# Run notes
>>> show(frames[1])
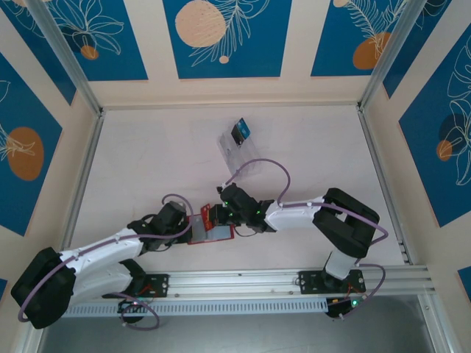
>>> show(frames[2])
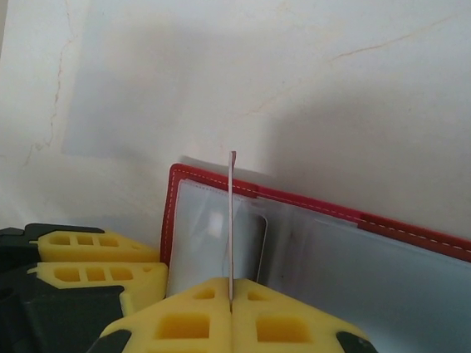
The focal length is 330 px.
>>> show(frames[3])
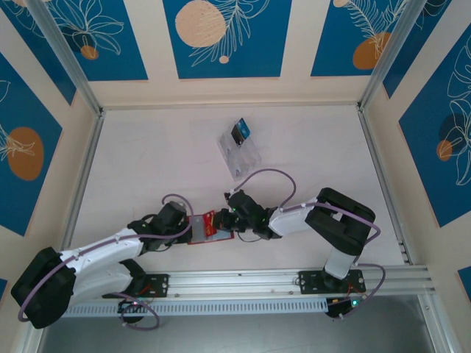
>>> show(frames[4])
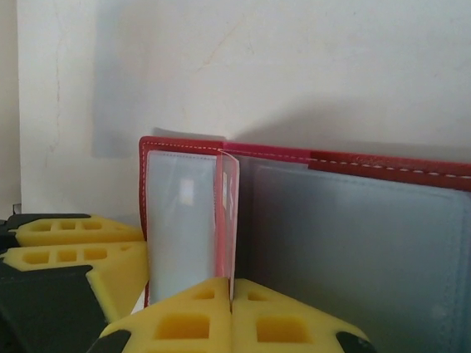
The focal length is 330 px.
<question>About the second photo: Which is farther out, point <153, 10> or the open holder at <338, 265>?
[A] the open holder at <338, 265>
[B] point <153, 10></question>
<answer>B</answer>
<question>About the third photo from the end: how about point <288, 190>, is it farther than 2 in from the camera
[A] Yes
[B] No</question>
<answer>A</answer>
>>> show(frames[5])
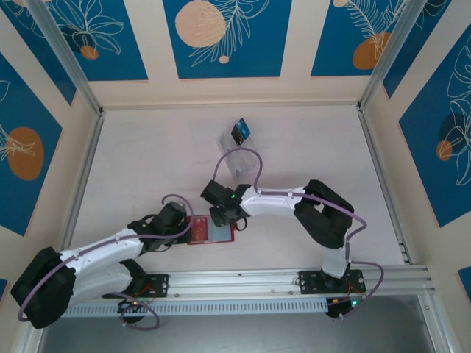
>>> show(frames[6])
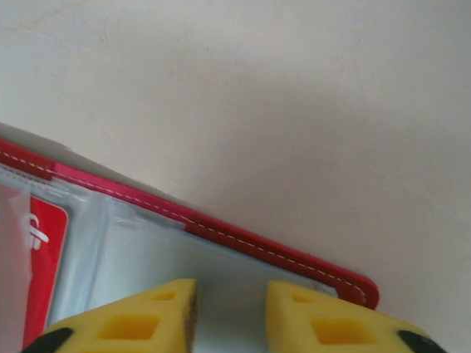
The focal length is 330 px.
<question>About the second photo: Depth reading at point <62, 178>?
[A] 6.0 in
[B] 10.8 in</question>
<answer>B</answer>
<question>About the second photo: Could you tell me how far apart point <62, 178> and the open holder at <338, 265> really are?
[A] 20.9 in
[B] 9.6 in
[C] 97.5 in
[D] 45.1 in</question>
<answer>B</answer>
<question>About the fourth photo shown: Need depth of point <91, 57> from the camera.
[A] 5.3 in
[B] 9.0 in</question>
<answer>B</answer>
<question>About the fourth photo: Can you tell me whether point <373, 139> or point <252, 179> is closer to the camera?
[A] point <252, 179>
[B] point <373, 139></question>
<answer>B</answer>
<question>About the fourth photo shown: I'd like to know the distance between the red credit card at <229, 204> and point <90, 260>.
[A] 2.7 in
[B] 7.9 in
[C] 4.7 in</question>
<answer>A</answer>
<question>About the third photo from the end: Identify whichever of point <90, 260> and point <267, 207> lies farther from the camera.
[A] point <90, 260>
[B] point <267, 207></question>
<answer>A</answer>
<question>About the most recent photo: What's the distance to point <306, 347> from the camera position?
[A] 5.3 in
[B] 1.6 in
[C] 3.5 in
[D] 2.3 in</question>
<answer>D</answer>
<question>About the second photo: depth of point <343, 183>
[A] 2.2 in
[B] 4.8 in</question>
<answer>B</answer>
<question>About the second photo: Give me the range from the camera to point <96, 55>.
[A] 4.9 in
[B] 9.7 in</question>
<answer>B</answer>
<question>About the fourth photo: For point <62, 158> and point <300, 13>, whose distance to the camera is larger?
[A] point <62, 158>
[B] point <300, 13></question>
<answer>A</answer>
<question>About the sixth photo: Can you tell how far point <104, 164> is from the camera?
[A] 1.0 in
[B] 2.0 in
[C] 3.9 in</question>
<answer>C</answer>
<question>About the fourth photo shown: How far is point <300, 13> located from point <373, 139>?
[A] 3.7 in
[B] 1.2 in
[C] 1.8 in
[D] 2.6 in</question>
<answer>C</answer>
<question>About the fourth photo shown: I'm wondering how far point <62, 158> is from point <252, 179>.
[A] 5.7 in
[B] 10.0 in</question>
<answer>B</answer>
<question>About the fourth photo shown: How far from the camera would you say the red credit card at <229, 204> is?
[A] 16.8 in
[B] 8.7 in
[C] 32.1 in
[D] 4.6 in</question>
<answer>D</answer>
